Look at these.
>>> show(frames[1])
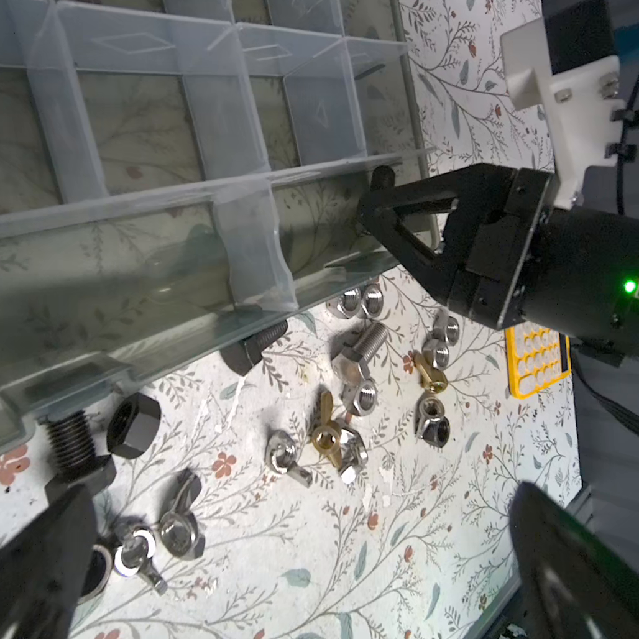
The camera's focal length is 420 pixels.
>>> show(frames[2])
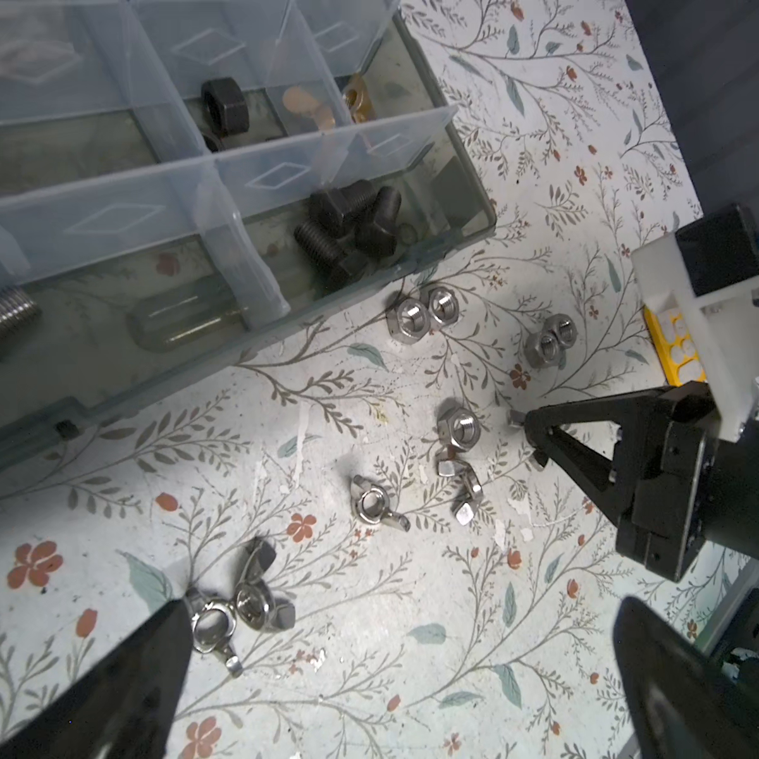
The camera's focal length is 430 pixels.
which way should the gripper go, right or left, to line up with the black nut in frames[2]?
left

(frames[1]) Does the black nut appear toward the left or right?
left

